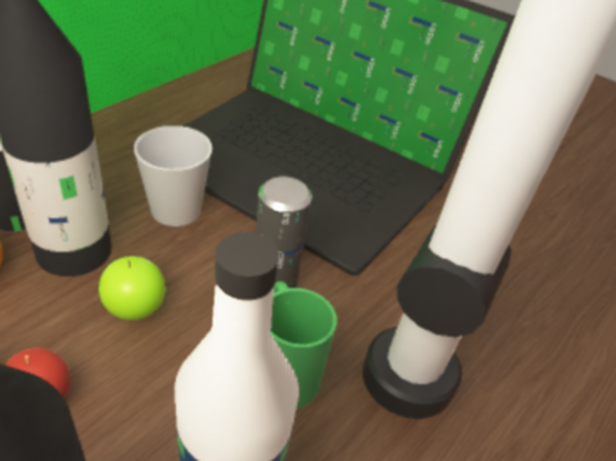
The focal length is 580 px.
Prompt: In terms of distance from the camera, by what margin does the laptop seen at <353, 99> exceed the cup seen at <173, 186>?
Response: By about 206 mm.

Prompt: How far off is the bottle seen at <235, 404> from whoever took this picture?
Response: The bottle seen at <235, 404> sits about 313 mm away.

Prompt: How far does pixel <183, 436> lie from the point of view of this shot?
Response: Somewhere near 346 mm.

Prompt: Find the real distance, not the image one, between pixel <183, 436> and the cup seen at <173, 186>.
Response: Roughly 378 mm in a straight line.

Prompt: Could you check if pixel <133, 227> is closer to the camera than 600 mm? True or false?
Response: false

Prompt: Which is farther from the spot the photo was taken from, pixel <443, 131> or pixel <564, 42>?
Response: Pixel <443, 131> is further away.

